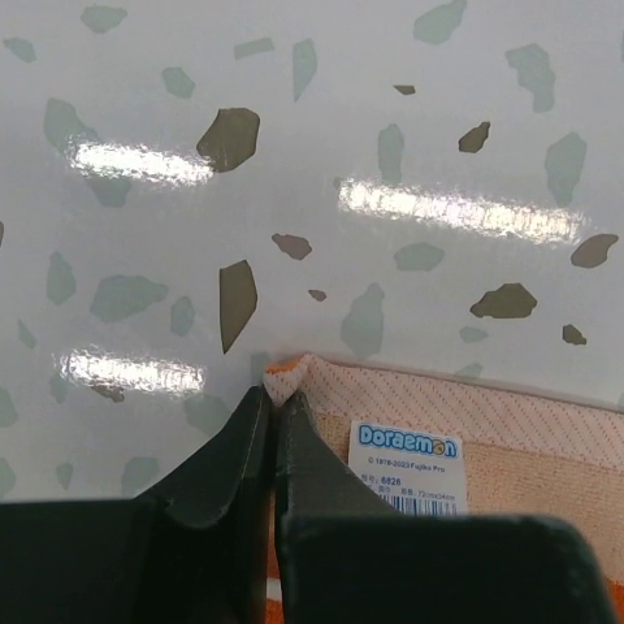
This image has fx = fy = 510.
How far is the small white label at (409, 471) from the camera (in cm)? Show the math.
Real size ≈ 3.6 cm
Edges: (349, 461), (466, 482)
Size in pixels = √((466 − 349)² + (482 − 461)²) = 119 px
Depth = focal length × real size ÷ size in pixels = 510 × 3.6 ÷ 119 = 15.4 cm
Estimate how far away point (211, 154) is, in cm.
13.7
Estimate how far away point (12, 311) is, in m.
0.144
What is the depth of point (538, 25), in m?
0.133
